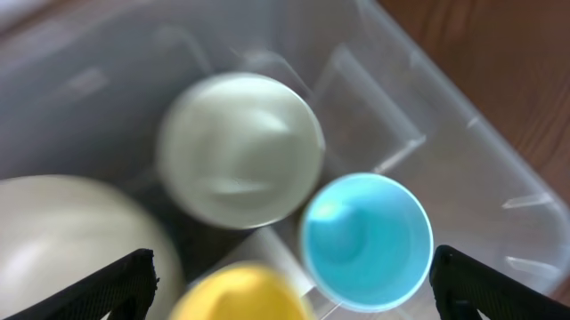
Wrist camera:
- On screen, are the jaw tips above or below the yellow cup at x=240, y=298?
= Above
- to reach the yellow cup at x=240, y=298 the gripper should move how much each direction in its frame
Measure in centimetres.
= left 2.3, down 5.5 and forward 3.0
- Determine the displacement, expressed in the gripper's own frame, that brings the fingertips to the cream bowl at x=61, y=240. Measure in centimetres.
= left 14.5, down 5.6 and forward 7.2
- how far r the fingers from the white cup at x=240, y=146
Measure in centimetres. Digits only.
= 15.1
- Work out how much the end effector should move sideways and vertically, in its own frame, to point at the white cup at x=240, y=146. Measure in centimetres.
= left 3.7 and down 2.0
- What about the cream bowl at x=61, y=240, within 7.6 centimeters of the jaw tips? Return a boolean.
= False
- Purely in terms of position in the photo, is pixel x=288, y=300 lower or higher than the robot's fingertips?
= Lower
